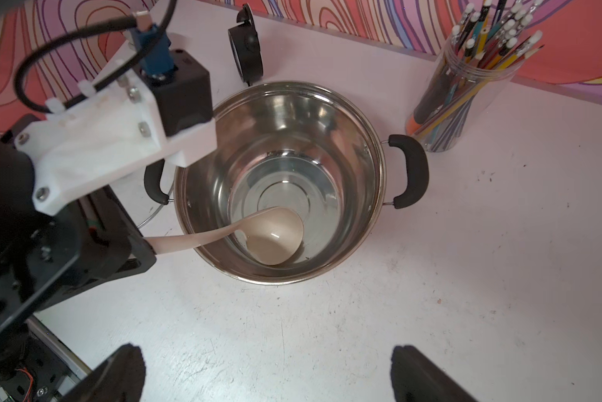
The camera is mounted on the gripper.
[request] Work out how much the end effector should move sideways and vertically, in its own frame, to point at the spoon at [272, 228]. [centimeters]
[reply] left: 0.1 and down: 10.5
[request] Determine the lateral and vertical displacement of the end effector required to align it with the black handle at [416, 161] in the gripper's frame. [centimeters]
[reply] right: 16.2 and up: 0.6
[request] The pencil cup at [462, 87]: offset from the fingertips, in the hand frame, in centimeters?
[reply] right: 23.3, up: 7.5 and forward: 28.8
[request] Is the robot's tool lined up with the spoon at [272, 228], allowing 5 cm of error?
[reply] Nope
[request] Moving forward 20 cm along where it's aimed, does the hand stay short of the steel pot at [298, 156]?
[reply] Yep
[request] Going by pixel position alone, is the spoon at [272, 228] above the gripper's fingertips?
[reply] Yep
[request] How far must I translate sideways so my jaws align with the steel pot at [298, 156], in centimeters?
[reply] right: 4.3
